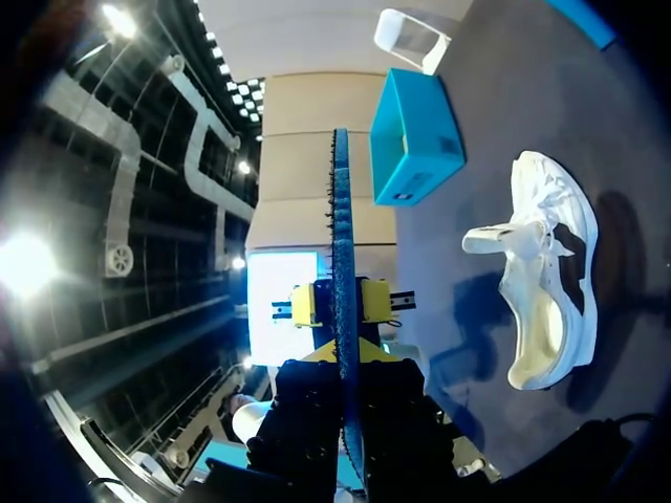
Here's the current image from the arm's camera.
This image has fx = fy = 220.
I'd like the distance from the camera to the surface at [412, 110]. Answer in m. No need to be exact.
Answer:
0.4m.
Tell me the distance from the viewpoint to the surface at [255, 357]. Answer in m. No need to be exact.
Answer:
1.7m.
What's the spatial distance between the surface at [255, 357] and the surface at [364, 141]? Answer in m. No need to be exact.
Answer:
2.5m.
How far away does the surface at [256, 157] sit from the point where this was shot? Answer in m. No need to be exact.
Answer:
5.1m.
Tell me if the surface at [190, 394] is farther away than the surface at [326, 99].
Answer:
Yes.
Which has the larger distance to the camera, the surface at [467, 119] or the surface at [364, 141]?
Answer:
The surface at [364, 141].
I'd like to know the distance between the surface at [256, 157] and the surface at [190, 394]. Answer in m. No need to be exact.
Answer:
6.1m.
